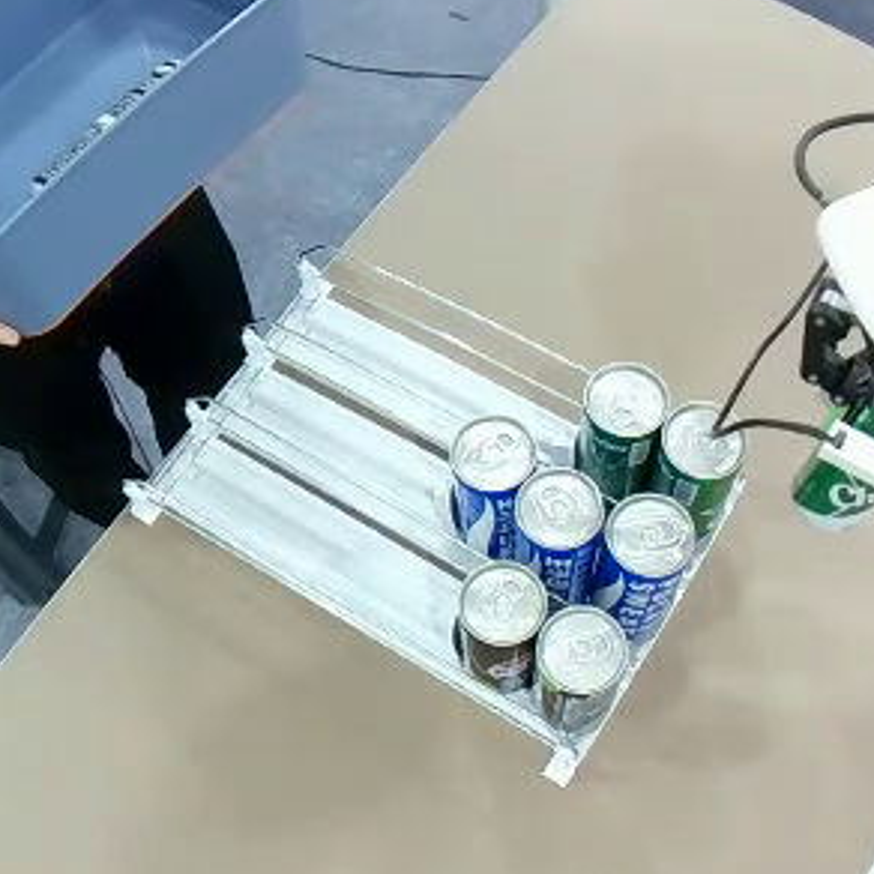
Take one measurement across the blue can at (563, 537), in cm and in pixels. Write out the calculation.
True size: about 4.9 cm
Edge pixels: (516, 537), (600, 537)
Apparent size = 600 - 516 = 84 px
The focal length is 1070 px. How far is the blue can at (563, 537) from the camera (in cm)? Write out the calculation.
Depth = focal length * true size / apparent size = 1070 * 4.9 / 84 = 62.4 cm
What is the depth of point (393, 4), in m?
2.167
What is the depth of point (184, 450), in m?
0.823
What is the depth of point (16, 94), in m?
0.655
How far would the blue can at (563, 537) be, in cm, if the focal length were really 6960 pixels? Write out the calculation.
Depth = focal length * true size / apparent size = 6960 * 4.9 / 84 = 406.0 cm
